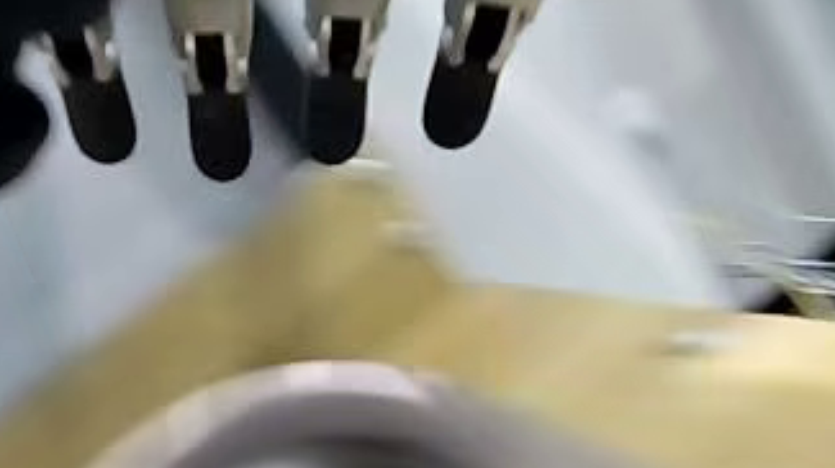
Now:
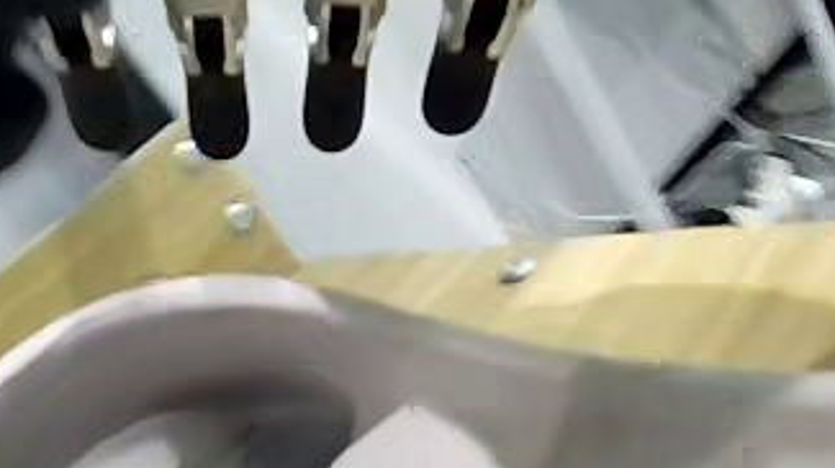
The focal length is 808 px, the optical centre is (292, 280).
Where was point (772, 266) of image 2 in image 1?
out of view
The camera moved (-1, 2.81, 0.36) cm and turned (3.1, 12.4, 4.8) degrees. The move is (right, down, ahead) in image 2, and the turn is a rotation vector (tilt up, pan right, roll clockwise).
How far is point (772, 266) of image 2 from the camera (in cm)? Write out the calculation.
Same point in image 1: out of view, so can't triangulate
Depth ≈ 19.9 cm
